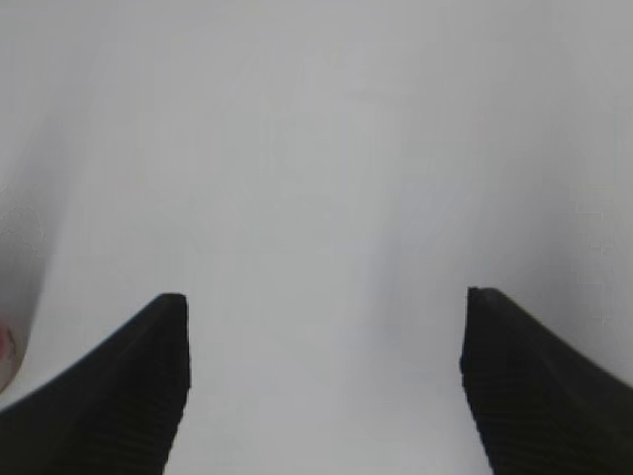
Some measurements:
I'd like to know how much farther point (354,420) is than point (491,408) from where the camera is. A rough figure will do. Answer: 20 centimetres
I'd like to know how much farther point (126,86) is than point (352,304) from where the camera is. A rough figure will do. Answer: 9 centimetres
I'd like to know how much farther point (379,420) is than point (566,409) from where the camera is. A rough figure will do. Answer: 23 centimetres
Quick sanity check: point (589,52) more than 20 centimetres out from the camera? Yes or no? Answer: Yes
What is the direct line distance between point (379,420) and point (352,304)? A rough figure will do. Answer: 7 centimetres
